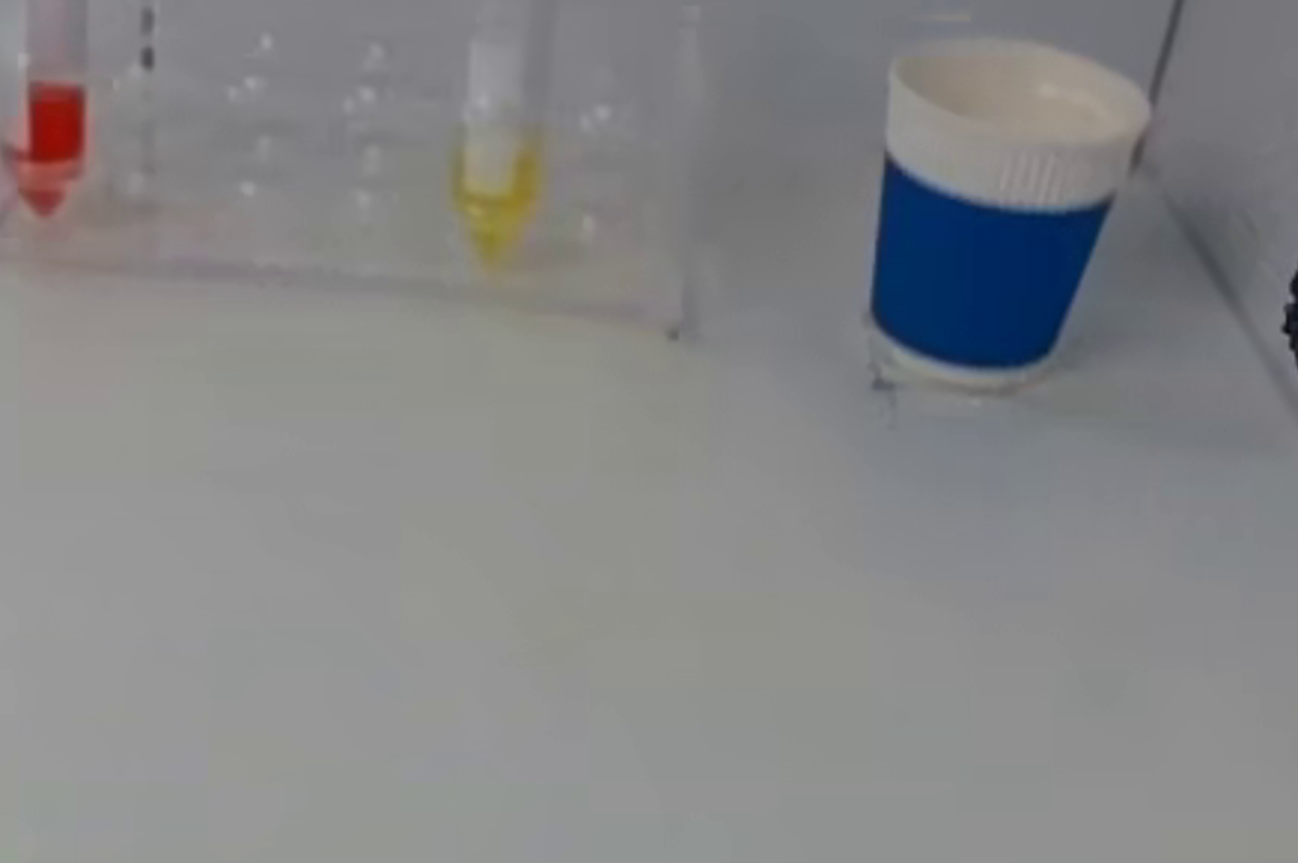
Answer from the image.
Would the paper cup go between two walls 10 cm apart? yes
What length does the paper cup have? Use centimetres. Leave out the unit. 10.9
Work out how far the paper cup is from the camera's viewpoint. Use centimetres. Leave out the unit. 60.7
